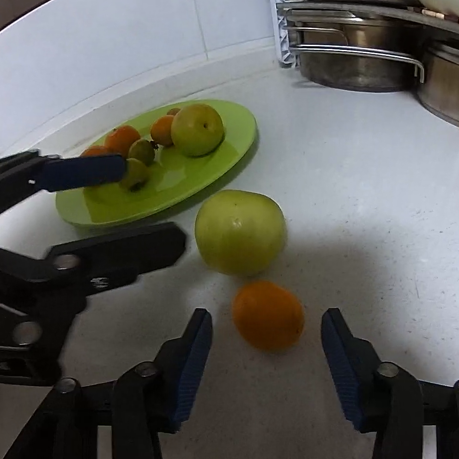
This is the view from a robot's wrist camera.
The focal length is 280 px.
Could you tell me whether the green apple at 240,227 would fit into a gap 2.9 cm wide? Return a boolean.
False
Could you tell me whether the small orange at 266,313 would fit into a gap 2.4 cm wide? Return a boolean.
False
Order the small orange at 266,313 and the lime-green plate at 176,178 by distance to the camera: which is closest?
The small orange.
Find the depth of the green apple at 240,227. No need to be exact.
14 cm.
